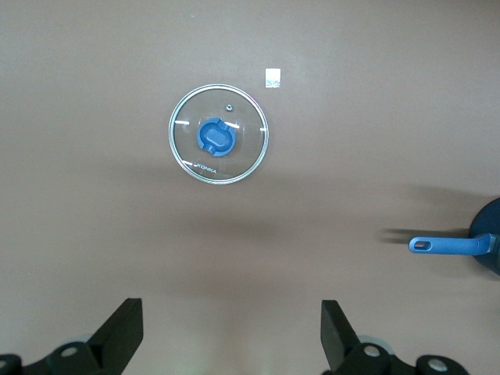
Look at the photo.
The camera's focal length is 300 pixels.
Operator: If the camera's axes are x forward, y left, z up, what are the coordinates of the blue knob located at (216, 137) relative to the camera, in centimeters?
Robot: (47.9, 5.8, 8.5)
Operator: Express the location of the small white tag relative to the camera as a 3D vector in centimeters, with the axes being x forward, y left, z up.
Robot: (51.1, -3.6, 19.7)
